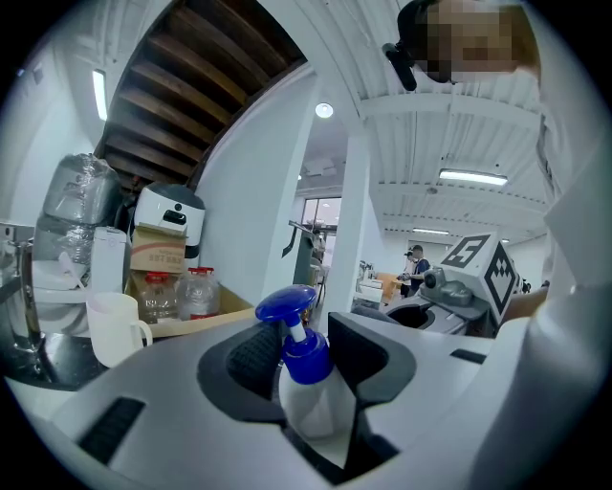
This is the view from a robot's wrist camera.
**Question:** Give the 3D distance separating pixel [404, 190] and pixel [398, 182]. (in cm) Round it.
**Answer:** 23 centimeters

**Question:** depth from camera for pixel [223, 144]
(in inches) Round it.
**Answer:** 61 inches

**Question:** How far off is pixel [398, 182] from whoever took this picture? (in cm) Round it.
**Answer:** 258 centimeters

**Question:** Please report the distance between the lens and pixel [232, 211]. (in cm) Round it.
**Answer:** 96 centimeters

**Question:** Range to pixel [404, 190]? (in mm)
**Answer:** 2631 millimeters

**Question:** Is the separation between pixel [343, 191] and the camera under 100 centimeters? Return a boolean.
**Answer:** False

